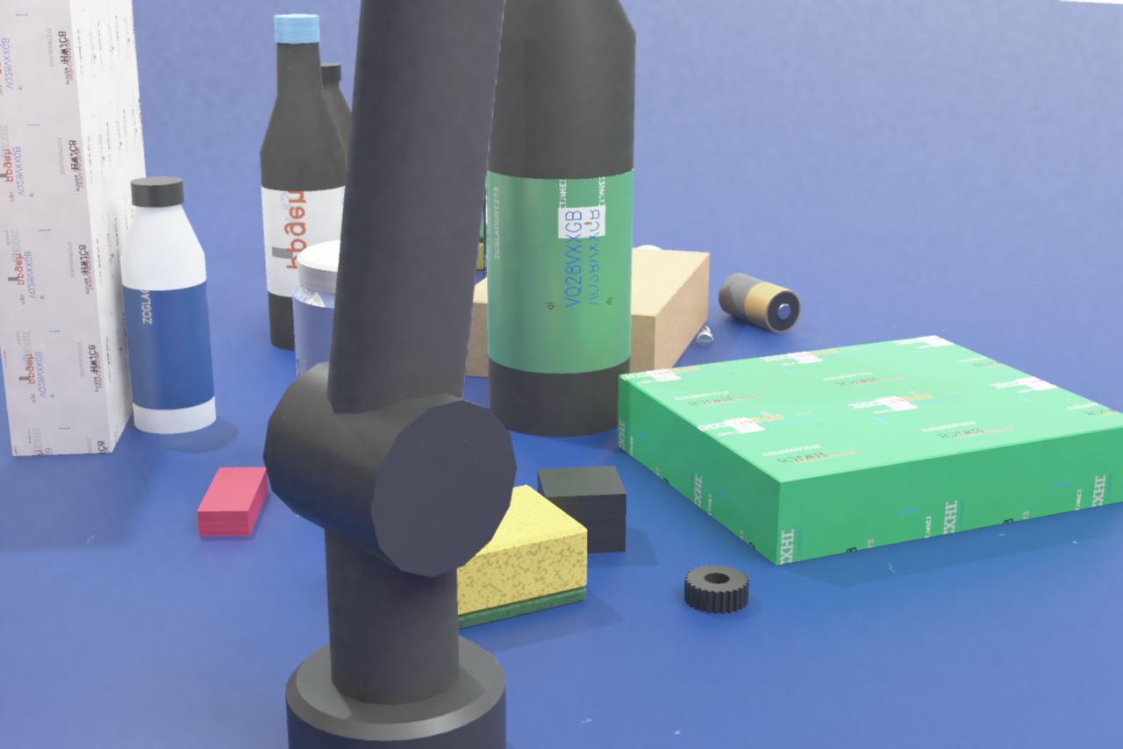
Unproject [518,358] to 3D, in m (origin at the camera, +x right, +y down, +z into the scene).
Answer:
(-0.025, -0.010, 0.880)

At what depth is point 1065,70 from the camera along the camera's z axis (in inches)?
116.30

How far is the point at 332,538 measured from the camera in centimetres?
51.1

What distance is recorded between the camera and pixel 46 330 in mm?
833

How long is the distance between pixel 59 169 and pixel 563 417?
0.316 metres

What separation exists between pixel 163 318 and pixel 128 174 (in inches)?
4.81

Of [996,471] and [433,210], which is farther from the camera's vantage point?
[996,471]

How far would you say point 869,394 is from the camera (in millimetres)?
826

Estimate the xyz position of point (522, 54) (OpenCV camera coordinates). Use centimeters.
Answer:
(-2.2, -17.8, 82.6)

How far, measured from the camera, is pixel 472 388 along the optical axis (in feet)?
3.205

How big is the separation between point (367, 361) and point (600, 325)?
397 mm

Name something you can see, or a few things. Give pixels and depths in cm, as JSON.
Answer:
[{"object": "block", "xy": [590, 502], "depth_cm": 71.9}, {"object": "gear", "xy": [716, 589], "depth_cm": 66.4}]

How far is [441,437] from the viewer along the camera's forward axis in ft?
1.599

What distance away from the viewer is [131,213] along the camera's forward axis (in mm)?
943

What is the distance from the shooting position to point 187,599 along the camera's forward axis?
2.223 feet

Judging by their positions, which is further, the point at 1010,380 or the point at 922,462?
the point at 1010,380

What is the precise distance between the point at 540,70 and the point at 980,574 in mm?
358

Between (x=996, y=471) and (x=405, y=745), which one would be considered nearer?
(x=405, y=745)
